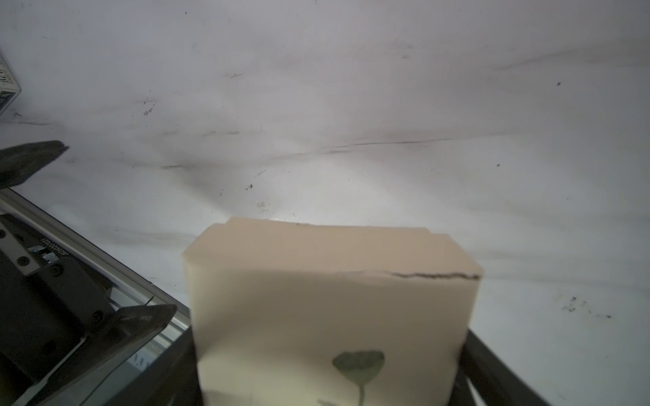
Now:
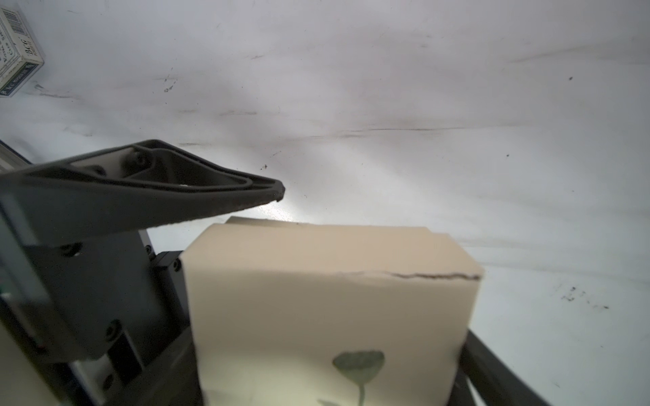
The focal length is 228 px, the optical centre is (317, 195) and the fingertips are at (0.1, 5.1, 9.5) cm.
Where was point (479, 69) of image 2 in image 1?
[465, 78]
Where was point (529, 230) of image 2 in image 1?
[525, 240]
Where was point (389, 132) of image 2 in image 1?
[375, 146]
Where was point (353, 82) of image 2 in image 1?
[335, 97]
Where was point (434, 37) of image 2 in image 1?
[415, 47]
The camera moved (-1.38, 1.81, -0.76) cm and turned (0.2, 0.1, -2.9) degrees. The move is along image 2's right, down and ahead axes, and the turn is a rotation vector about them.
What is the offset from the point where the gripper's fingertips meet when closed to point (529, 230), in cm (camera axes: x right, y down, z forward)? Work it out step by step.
In image 1: (525, 240)
Lens distortion: small
Corrected for the turn = (525, 240) rotated by (-0.2, -0.1, 2.9) degrees = (522, 251)
Parallax in y = 251 - 230 = 21 px
Pixels from centre = 251 - 195 = 56 px
Depth = (focal length * move down - pixels from centre * move ahead) / parallax = (228 * 1.81 - 56 * (-0.76)) / 21 = (412.68 - (-42.56)) / 21 = 455.24 / 21 = 21.7 cm
Right of the camera ~ 20.3 cm
Down from the camera ~ 3.1 cm
From the fingertips = (right, down, depth) - fingertips = (20.3, 3.1, 21.7) - (0.1, 5.1, 9.5) = (20.2, -2.0, 12.2) cm
Is that point where the fingertips would close? no
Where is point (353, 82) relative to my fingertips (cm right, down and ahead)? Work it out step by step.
In image 1: (335, 97)
Lens distortion: small, but non-square pixels can throw off triangulation
Depth by eye ~ 22.1 cm
Right of the camera ~ 3.5 cm
Down from the camera ~ -10.3 cm
From the fingertips = (right, down, depth) - fingertips = (3.5, -10.3, 22.1) - (0.1, 5.1, 9.5) = (3.4, -15.4, 12.6) cm
Is that point where the fingertips would close? no
